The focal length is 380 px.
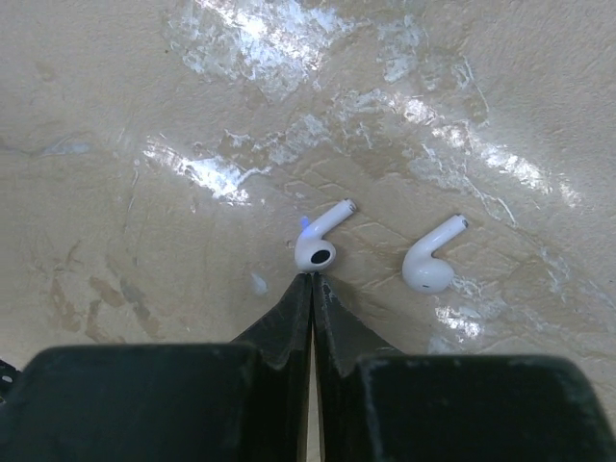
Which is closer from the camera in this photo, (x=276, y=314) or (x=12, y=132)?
(x=276, y=314)

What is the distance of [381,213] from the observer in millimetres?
143

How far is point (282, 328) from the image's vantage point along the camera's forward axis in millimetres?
89

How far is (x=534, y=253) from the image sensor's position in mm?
137

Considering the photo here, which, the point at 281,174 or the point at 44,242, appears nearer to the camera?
the point at 281,174

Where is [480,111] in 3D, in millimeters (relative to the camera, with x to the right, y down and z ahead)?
(57, -44, 131)

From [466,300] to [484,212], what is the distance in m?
0.034

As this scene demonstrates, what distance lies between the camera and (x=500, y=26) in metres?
0.125

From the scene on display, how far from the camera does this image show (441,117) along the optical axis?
0.133 metres

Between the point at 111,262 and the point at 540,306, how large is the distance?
0.585 ft

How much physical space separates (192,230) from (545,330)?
0.473 feet

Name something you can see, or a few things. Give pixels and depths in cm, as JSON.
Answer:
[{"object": "tabletop", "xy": [144, 144], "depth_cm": 15.5}]

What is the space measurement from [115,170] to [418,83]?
0.416 ft

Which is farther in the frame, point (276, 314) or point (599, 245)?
point (599, 245)

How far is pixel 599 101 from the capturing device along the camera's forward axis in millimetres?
124

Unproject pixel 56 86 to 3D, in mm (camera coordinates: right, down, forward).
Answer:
(-108, -63, 156)

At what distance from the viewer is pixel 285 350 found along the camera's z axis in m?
0.075

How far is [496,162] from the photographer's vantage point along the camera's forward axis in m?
0.133
